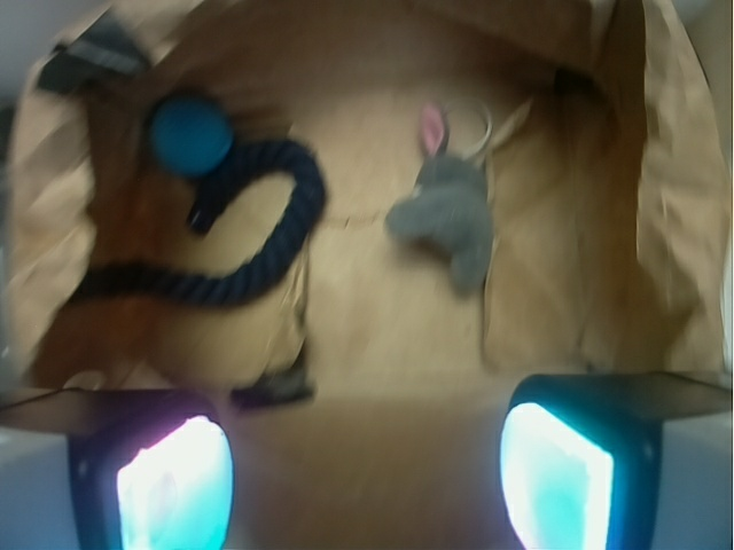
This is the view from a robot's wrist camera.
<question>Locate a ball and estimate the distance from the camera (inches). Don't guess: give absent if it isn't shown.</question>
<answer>(188, 131), 7.6 inches</answer>
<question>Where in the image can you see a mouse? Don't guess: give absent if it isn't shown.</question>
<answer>(453, 212)</answer>
